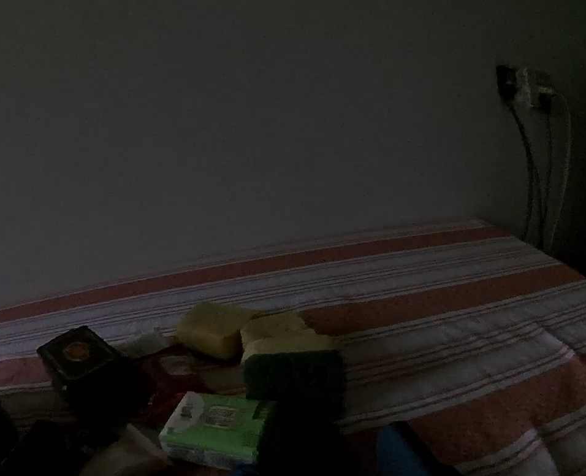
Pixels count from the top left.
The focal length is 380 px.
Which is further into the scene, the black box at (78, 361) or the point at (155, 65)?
point at (155, 65)

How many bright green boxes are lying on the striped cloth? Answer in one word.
One

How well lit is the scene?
Very dimly lit

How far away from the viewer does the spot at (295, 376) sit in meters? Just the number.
0.240

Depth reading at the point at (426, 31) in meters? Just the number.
0.475

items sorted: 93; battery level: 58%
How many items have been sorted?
93 items have been sorted.

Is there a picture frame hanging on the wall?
No, there is no picture frame on the wall.

